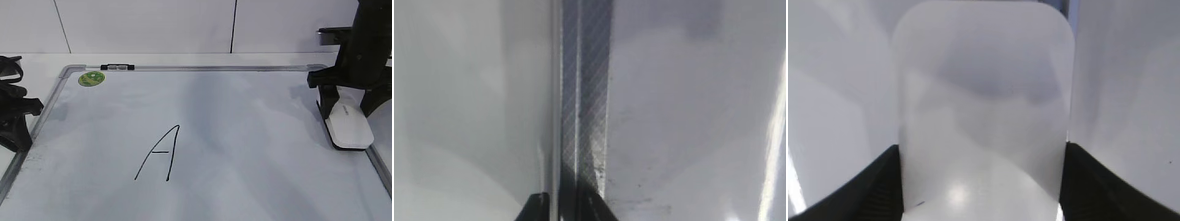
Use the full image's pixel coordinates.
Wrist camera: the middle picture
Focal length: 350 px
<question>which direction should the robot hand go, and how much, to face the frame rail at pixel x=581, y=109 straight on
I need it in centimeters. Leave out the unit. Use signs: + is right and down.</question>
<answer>(+0.5, -3.7)</answer>
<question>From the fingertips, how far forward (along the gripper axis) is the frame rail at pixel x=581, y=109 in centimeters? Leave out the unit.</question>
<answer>0.6</answer>
